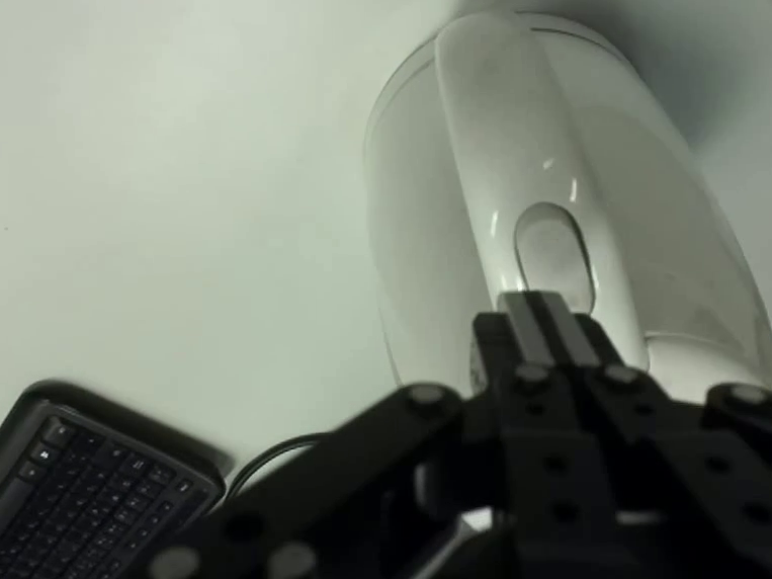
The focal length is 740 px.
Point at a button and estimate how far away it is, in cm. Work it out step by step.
Position in the image: (554, 248)
Edges: (519, 267), (587, 253)
Span in the image = sqrt((587 - 519)**2 + (267 - 253)**2) = 69 px
Physical span ~ 1.7 cm
Depth = focal length * physical span / span in the image = 740 * 1.7 / 69 = 18.2 cm
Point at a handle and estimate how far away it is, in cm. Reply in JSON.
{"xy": [509, 126], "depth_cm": 20.2}
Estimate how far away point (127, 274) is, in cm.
45.8
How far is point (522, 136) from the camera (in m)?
0.198
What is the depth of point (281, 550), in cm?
8.9
